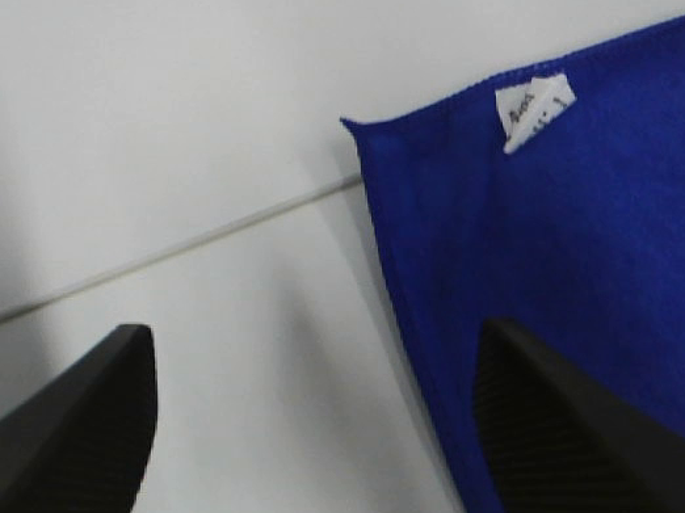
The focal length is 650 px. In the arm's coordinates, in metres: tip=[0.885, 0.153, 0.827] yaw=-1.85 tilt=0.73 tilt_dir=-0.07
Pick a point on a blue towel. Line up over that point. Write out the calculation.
Blue towel: pixel (593, 234)
Where the gripper would land: (358, 395)
Error right in the picture ≈ 0.077 m
Error up in the picture ≈ 0.050 m
Picture right, in the arm's axes = (cos(yaw), sin(yaw)) = (cos(-1.85), sin(-1.85)) = (-0.276, -0.961)
Picture up, in the arm's axes = (-sin(yaw), cos(yaw)) = (0.961, -0.276)
Move = error right * picture right + error up * picture up = 0.077 * (-0.276, -0.961) + 0.050 * (0.961, -0.276) = (0.027, -0.088) m
Target = tip + move = (0.885, 0.153) + (0.027, -0.088) = (0.912, 0.065) m
Distance to move = sqrt(0.027^2 + (-0.088)^2) = 0.092 m
Lined up to begin with (within 0.02 m)? 0.092 >= 0.02, so no
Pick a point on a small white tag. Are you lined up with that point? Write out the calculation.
Small white tag: pixel (529, 105)
Where the gripper would land: (358, 395)
Error right in the picture ≈ 0.060 m
Error up in the picture ≈ 0.091 m
Picture right, in the arm's axes = (cos(yaw), sin(yaw)) = (cos(-1.85), sin(-1.85)) = (-0.276, -0.961)
Picture up, in the arm's axes = (-sin(yaw), cos(yaw)) = (0.961, -0.276)
Move = error right * picture right + error up * picture up = 0.060 * (-0.276, -0.961) + 0.091 * (0.961, -0.276) = (0.071, -0.083) m
Target = tip + move = (0.885, 0.153) + (0.071, -0.083) = (0.956, 0.070) m
Distance to move = sqrt(0.071^2 + (-0.083)^2) = 0.109 m
Lined up (within 0.02 m)? 0.109 >= 0.02, so no
